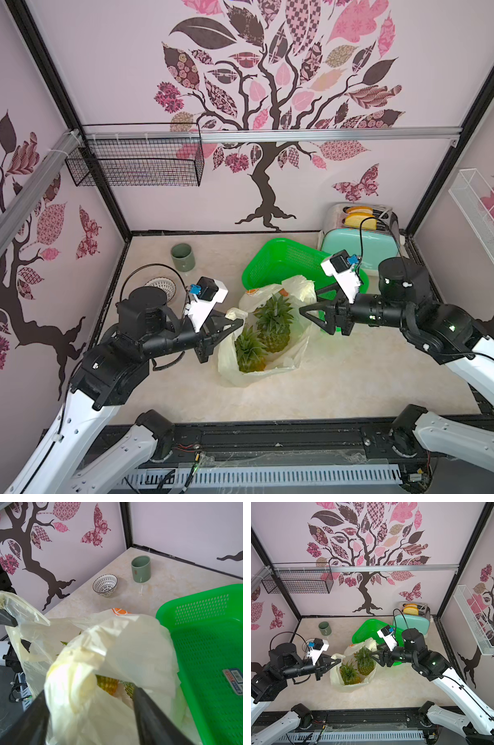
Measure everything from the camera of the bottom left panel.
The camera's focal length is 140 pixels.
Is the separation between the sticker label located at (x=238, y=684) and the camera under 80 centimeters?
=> Yep.
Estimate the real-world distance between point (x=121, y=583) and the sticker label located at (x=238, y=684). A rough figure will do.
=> 50 centimeters.
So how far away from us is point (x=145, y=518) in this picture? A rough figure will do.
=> 70 centimeters.
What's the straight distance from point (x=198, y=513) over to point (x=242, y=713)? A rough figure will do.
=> 58 centimeters.
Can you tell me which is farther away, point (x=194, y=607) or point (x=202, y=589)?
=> Point (x=202, y=589).
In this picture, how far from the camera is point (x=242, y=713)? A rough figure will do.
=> 36 centimeters.
